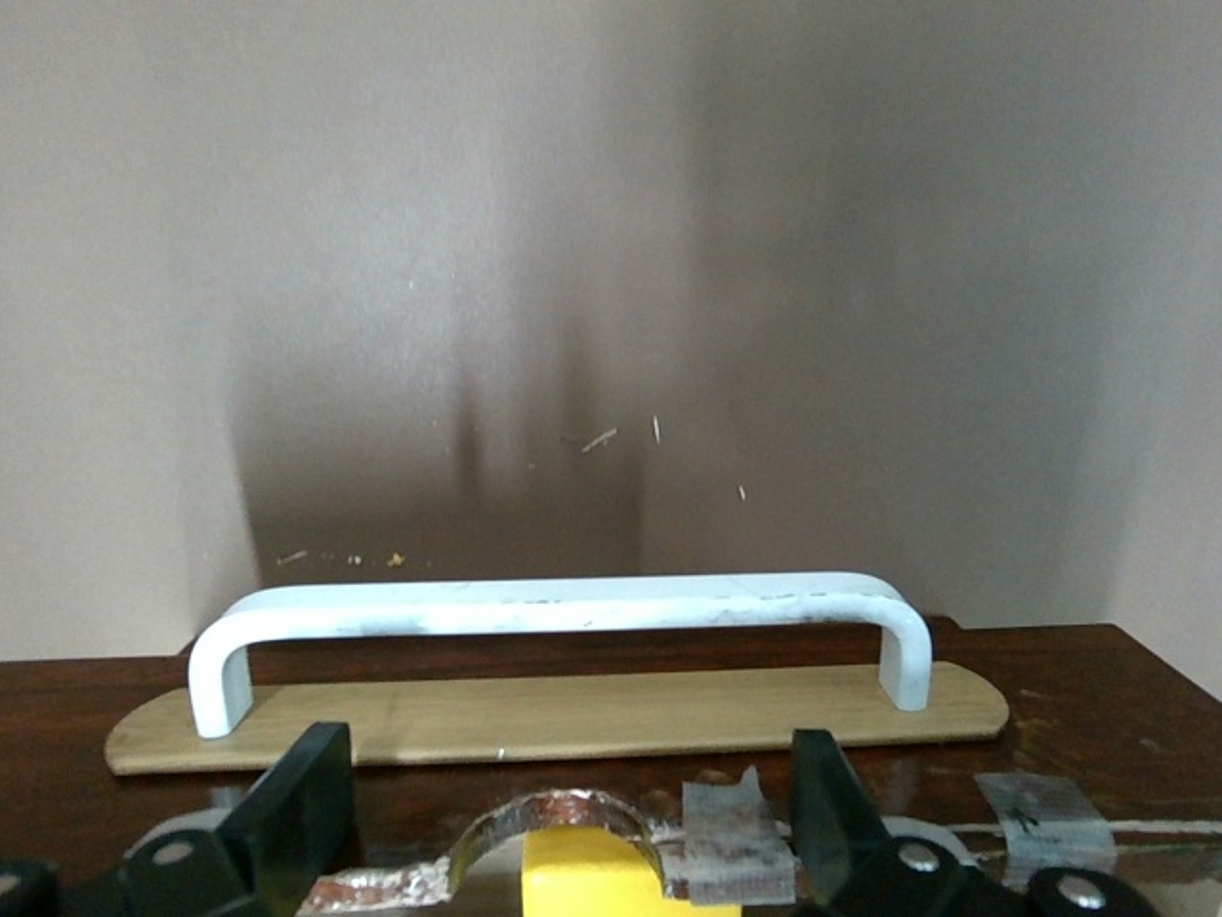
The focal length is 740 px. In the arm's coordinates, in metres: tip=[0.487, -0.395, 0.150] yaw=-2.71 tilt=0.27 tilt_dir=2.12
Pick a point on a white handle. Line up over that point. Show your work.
White handle: pixel (552, 621)
Where the gripper would land: (579, 484)
Offset right in the image ~ -0.003 m
Offset up in the image ~ 0.021 m, after correcting for the viewing angle (in raw pixels, the point is below the landing spot)
Image right, in the arm's axes = (cos(yaw), sin(yaw)) = (cos(-2.71), sin(-2.71)) = (-0.908, -0.418)
Image up, in the arm's axes = (-sin(yaw), cos(yaw)) = (0.418, -0.908)
Move = offset right * image right + offset up * image up = -0.003 * (-0.908, -0.418) + 0.021 * (0.418, -0.908) = (0.012, -0.018) m
Goal = tip + move = (0.487, -0.395) + (0.012, -0.018) = (0.499, -0.413) m
Length of the move = sqrt(0.012**2 + (-0.018)**2) = 0.022 m
Lined up before moving (within 0.02 m)? 0.022 >= 0.02, so no
